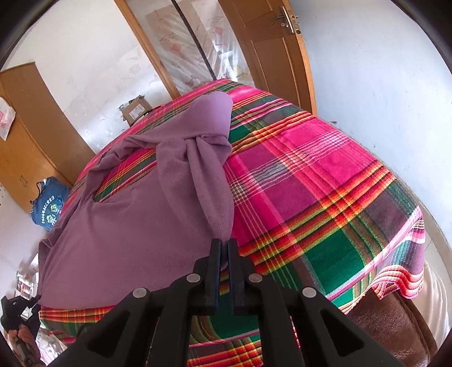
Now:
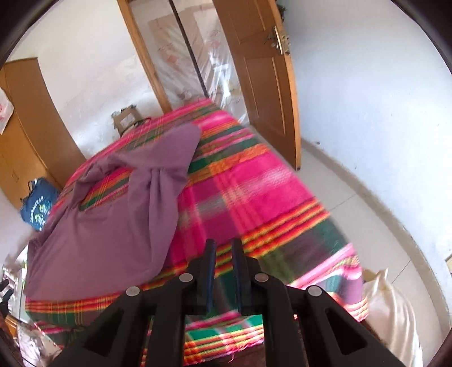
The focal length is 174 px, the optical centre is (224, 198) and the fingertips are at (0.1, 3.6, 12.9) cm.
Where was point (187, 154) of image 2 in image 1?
[225, 120]
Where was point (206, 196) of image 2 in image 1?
[259, 163]
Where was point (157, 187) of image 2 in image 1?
[197, 157]
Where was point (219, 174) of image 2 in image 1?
[269, 140]
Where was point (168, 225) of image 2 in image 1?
[223, 195]
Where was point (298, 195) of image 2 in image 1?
[362, 156]
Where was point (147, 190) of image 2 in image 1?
[185, 161]
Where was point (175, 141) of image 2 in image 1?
[209, 107]
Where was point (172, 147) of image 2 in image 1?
[206, 113]
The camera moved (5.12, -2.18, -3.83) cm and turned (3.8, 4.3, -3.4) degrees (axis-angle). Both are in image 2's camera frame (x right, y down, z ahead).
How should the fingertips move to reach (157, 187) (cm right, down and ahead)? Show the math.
Match in image 1: (197, 157)
Lens distortion: too large to triangulate
Depth by eye ≈ 22.5 cm
Right of the camera ≈ -9.2 cm
Down from the camera ≈ -1.4 cm
From the fingertips = (right, down, depth) - fingertips = (-9.2, -1.4, 22.5) - (0.1, 3.6, 12.9) = (-9.3, -5.0, 9.6) cm
Between the fingers? no
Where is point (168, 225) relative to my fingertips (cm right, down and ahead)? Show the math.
Match in image 1: (223, 195)
Lens distortion: small
Corrected for the turn = (223, 195) rotated by (-3.8, -4.3, 3.4) degrees = (210, 206)
Parallax in x = 210 - 168 = 42 px
Pixels from centre = 210 - 224 = -14 px
Depth = (focal length · move right - pixels from centre · move ahead) / parallax = (174 · 5.12 - (-14) · (-3.83)) / 42 = (890.88 - 53.62) / 42 = 837.26 / 42 = 19.9 cm
Right of the camera ≈ -6.7 cm
Down from the camera ≈ 3.2 cm
From the fingertips = (right, down, depth) - fingertips = (-6.7, 3.2, 19.9) - (0.1, 3.6, 12.9) = (-6.8, -0.4, 7.0) cm
Between the fingers? no
